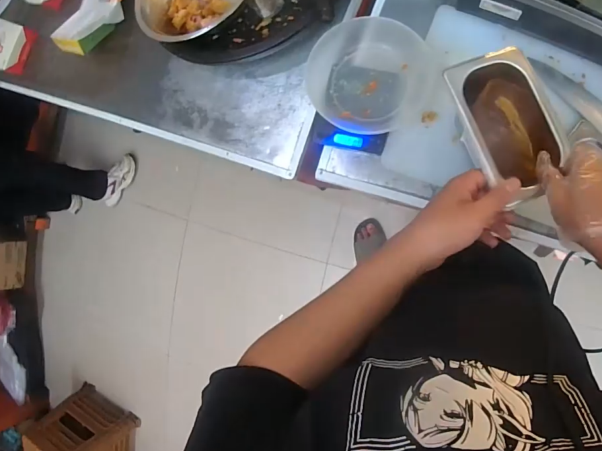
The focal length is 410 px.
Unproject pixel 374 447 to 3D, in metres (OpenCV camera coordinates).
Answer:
(0.035, 0.127, 0.207)

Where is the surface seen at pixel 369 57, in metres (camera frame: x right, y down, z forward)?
(0.093, -0.250, 0.566)

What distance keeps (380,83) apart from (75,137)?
157.6 cm

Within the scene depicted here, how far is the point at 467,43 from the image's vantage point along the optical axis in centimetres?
54.0

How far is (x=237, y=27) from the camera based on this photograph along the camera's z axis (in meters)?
0.587

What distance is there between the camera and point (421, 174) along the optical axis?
0.571 meters

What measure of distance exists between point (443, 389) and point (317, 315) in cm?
16.9

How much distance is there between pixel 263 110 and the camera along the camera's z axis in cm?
63.1

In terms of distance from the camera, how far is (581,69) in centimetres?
49.4

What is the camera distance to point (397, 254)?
394 millimetres

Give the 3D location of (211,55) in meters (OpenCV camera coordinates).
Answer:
(-0.154, -0.261, 0.597)

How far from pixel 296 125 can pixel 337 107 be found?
0.241ft

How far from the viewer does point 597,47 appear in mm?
480

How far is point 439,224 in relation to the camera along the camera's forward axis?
39.4 cm

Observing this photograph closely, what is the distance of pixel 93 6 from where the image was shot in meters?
0.653
